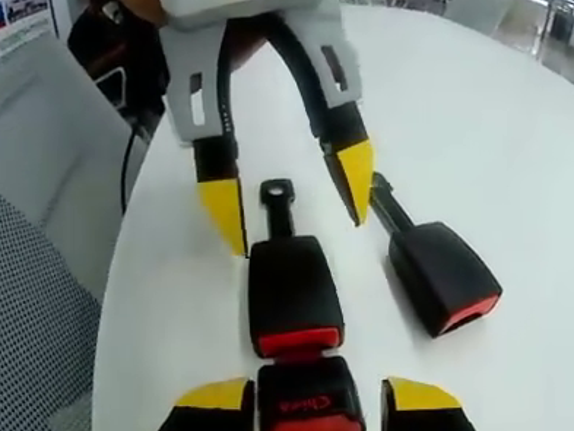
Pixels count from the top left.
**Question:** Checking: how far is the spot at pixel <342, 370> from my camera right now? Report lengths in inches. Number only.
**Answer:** 5.3

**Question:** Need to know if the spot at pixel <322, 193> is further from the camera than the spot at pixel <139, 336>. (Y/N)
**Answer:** Y.

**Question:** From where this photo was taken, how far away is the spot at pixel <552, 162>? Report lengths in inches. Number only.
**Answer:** 11.8

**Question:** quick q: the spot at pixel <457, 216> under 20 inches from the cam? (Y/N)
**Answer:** Y.

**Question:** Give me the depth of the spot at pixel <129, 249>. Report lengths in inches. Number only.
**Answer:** 9.2

